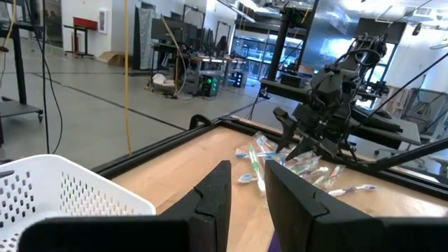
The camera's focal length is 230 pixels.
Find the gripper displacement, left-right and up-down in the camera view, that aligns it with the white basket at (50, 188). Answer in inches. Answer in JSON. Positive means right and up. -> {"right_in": -9.7, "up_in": -4.9}
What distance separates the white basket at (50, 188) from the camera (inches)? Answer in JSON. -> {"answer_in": 11.9}
